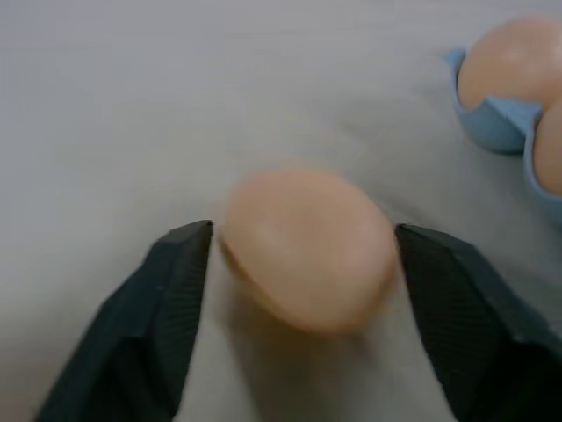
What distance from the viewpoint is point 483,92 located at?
0.136 metres

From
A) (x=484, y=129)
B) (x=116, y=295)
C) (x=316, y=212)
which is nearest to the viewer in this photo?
(x=116, y=295)

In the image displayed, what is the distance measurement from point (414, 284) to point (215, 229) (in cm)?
6.7

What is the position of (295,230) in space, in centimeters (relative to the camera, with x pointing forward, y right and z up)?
(8.8, 0.4, -0.5)

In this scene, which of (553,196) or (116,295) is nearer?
(116,295)

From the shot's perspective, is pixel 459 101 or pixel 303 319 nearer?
pixel 303 319

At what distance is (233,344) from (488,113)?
124 millimetres

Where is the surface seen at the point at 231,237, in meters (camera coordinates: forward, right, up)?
(0.096, -0.014, -0.007)

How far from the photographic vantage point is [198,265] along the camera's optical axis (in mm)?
84

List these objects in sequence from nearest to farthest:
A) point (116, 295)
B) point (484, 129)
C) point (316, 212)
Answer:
point (116, 295) → point (316, 212) → point (484, 129)

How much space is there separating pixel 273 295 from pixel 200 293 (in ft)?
0.058

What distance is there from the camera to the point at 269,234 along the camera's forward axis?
0.089m

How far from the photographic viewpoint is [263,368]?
0.092 meters

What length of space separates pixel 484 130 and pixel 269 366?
0.397 feet

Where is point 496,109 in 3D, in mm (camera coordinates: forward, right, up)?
(126, 79, 38)

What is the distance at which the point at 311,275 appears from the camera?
0.271 feet

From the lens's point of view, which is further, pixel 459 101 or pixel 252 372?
pixel 459 101

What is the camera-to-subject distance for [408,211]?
0.425 feet

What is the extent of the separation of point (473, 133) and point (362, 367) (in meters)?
0.108

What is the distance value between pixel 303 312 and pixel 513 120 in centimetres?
10.2

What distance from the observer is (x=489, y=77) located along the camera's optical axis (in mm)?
135

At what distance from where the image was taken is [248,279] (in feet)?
0.300

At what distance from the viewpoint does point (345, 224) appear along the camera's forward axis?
8.8cm
